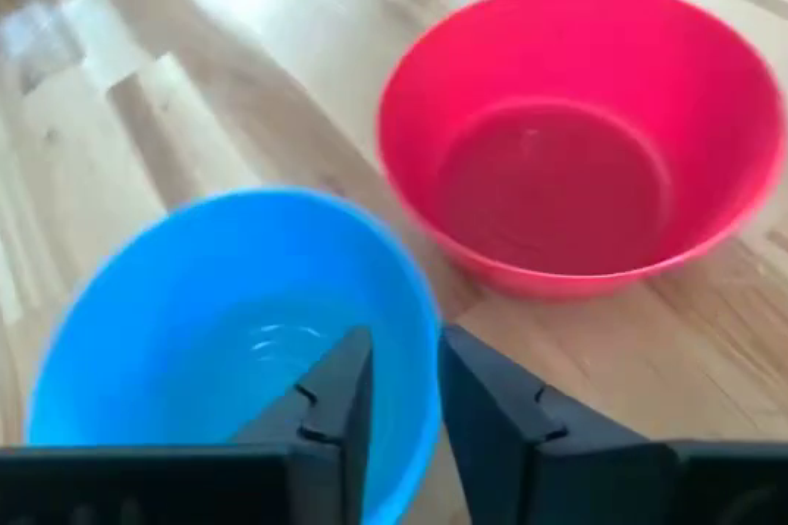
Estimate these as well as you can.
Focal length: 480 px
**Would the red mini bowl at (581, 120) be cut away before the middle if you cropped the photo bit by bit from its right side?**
Yes

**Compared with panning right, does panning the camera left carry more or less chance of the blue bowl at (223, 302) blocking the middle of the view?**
More

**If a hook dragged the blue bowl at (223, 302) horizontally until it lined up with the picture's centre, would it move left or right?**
Right

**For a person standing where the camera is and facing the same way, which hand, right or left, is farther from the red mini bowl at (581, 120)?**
Left

